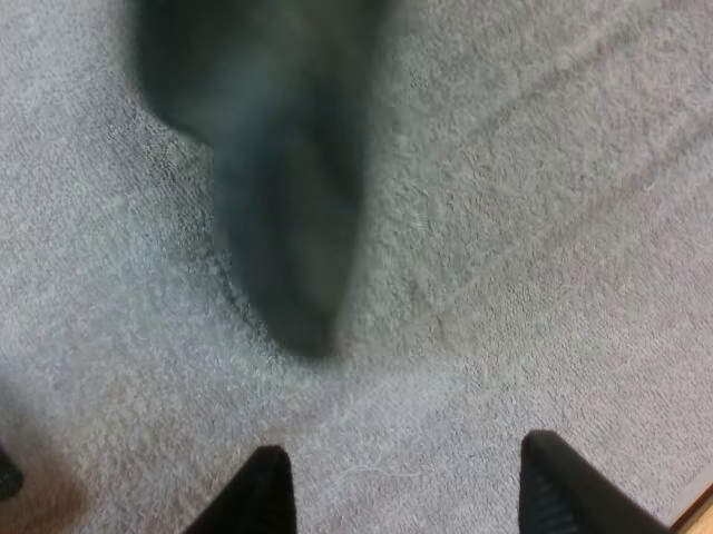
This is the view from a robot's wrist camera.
the surface at 554,57 distance from viewpoint	347 millimeters
the surface at 283,238 to the surface at 343,417 dist	85 millimeters
the surface at 459,463 z-depth	295 millimeters
the surface at 696,238 camera depth	339 millimeters
sensor-to-surface at 343,417 distance	293 millimeters
